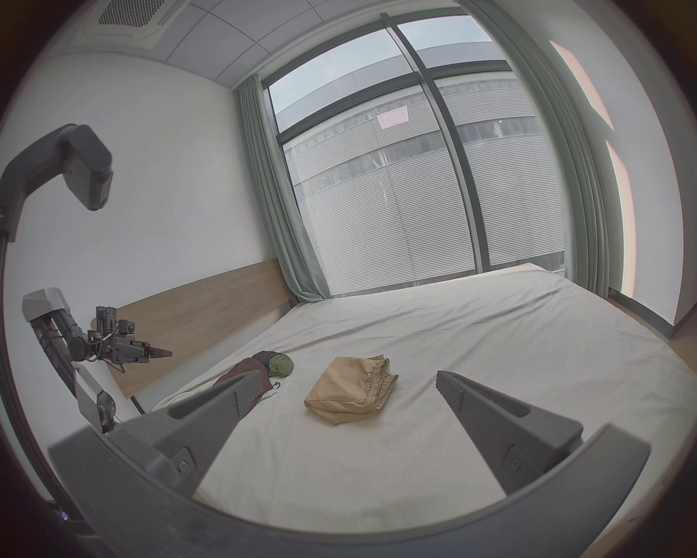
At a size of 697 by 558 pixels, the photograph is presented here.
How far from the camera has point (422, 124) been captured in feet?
3.807

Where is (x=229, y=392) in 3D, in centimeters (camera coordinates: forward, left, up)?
(6.5, 5.0, -4.8)

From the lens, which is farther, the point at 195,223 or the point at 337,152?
the point at 337,152

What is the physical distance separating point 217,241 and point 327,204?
93.6 cm

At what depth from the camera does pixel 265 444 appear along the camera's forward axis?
0.382 meters

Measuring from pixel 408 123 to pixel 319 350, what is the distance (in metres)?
1.715

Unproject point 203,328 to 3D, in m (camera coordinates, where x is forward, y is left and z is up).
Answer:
(0.921, 0.852, -0.290)

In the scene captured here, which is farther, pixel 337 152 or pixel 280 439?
pixel 337 152

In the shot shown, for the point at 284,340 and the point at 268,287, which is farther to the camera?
the point at 268,287

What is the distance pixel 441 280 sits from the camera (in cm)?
142.6

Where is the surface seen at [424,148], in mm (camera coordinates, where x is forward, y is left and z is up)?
(1214, -594, 1013)

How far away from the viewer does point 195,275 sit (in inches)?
38.54

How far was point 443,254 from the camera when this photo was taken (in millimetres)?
1377

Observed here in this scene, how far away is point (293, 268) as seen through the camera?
1.606 meters

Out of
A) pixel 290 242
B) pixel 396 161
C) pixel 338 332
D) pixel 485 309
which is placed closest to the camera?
pixel 485 309

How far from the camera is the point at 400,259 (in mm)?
1498

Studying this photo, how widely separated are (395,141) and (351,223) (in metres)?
0.765

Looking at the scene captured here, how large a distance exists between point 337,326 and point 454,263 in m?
1.033

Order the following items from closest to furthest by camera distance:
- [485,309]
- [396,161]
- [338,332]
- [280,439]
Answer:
[280,439], [485,309], [338,332], [396,161]

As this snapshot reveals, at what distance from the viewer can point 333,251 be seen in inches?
65.39

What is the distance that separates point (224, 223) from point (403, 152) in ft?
4.894

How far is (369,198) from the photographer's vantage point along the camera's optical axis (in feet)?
4.764

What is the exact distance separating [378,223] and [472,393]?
151.8cm
